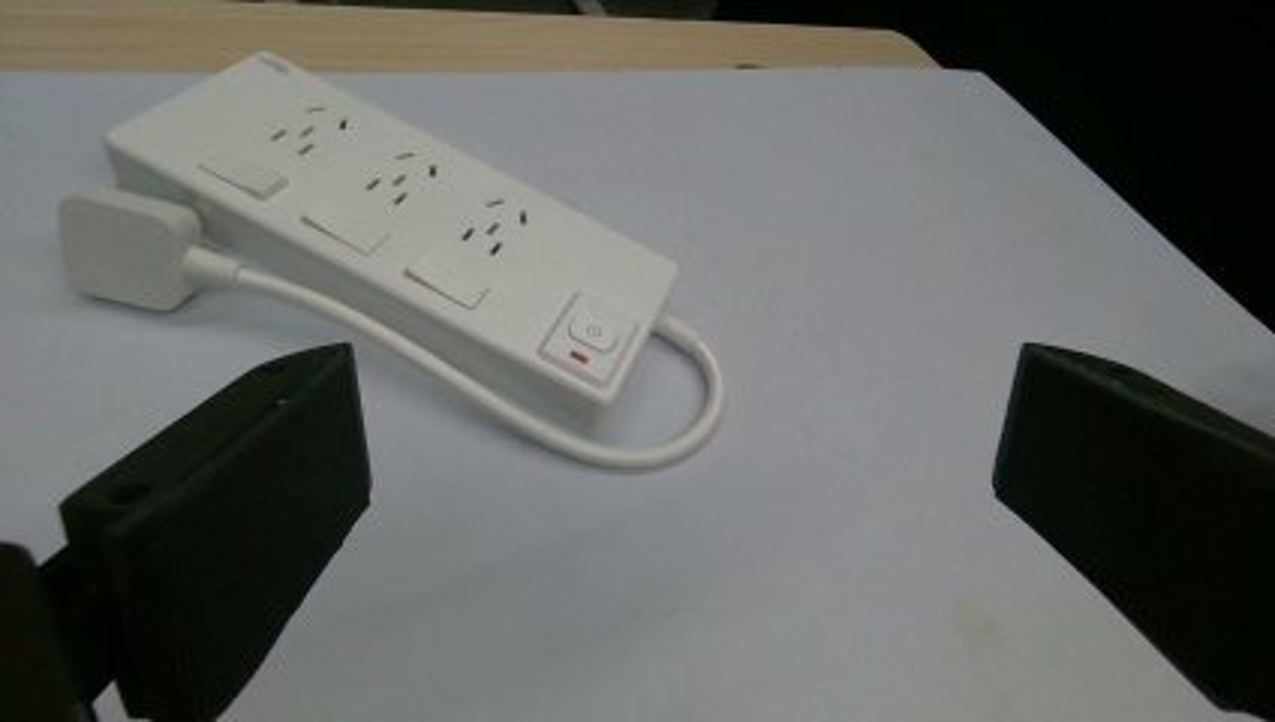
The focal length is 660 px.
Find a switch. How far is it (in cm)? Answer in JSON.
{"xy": [590, 332], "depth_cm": 24.9}
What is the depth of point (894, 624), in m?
0.25
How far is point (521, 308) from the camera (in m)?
0.25
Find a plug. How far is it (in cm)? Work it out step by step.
Location: (124, 251)
Opposite edges: (116, 303), (137, 196)
Size in pixels = sqrt((137 - 116)^2 + (303 - 196)^2) = 109 px
Actual size: about 3.8 cm
Depth = focal length * actual size / size in pixels = 660 * 3.8 / 109 = 23.0 cm
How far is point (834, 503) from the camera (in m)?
0.27
